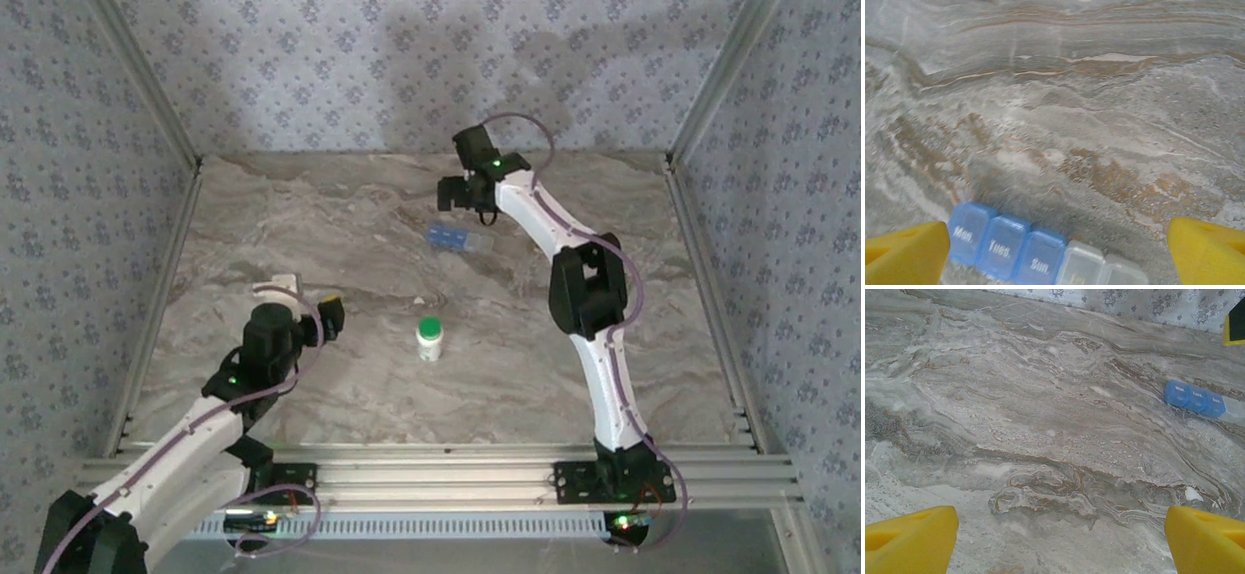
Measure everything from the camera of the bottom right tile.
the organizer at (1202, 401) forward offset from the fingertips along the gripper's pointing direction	26.2 centimetres.
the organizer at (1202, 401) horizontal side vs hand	Right.
